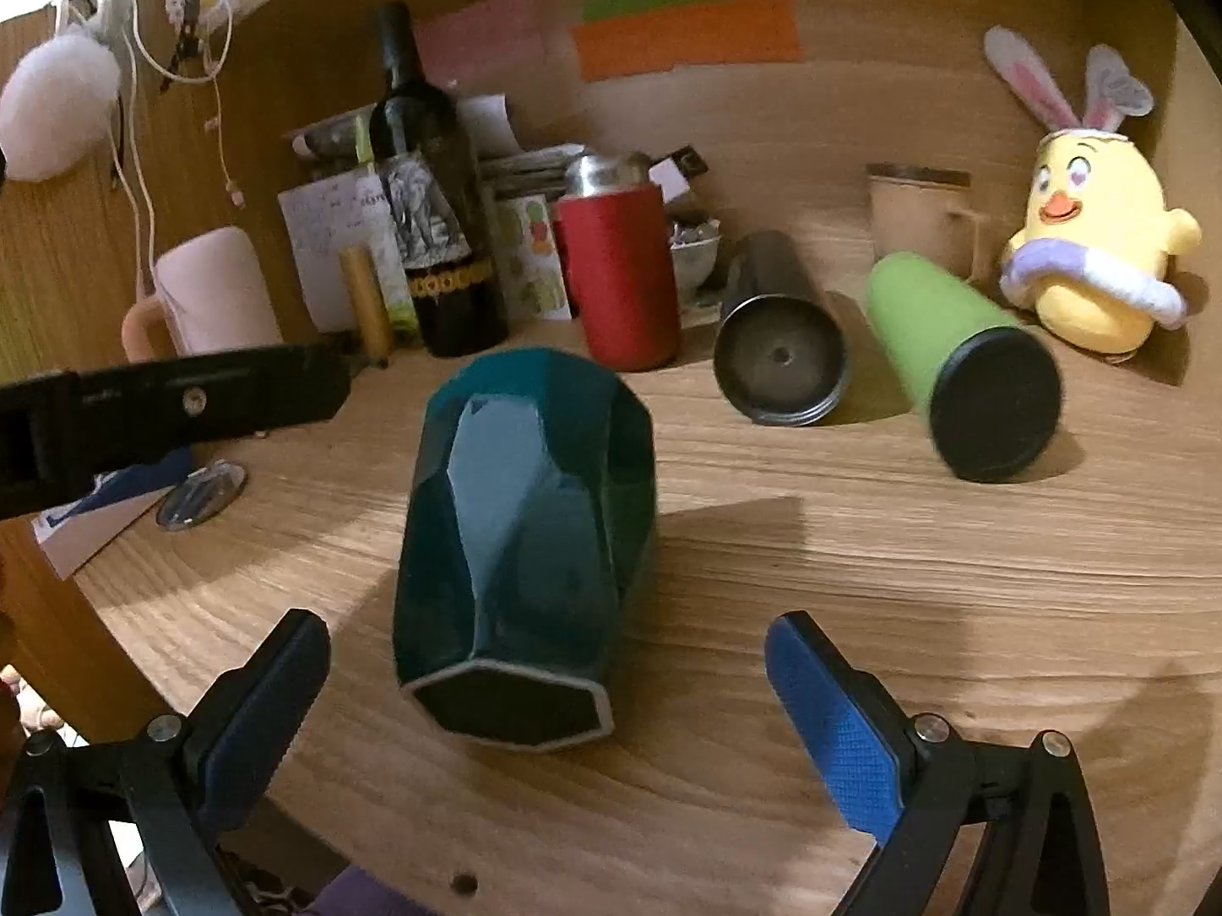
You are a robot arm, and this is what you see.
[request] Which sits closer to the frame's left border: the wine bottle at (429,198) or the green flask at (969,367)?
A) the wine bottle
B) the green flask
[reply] A
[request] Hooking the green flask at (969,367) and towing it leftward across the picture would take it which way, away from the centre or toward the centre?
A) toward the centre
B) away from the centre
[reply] A
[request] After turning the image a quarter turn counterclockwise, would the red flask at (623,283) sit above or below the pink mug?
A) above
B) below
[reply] A
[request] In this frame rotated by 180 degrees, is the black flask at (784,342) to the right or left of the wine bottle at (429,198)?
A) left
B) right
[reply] A
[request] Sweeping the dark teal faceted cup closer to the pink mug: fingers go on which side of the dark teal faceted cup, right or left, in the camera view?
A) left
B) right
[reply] B
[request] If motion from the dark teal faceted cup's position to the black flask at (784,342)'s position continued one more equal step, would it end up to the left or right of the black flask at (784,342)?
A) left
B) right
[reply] B
